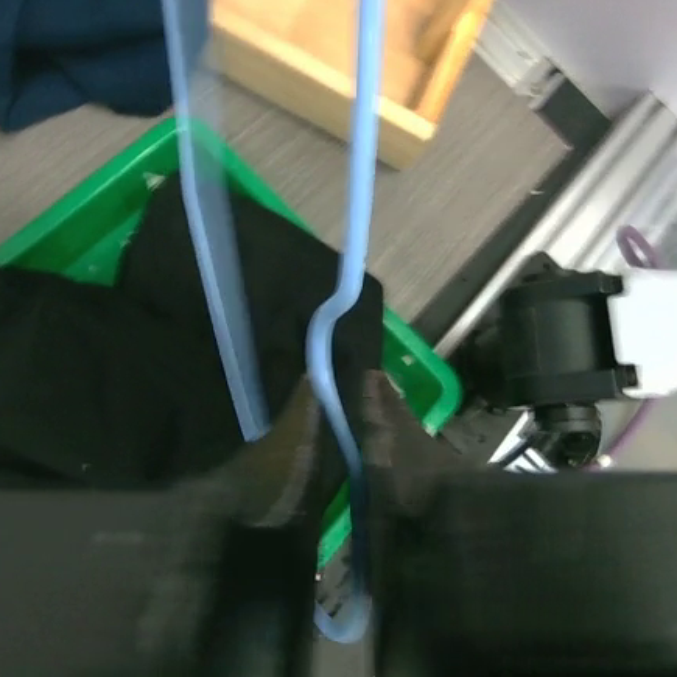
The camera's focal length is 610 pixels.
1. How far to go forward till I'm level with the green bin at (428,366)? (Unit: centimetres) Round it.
About 13cm
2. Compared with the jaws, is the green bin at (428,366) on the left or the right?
Right
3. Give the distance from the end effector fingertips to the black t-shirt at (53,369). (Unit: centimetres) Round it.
About 18cm
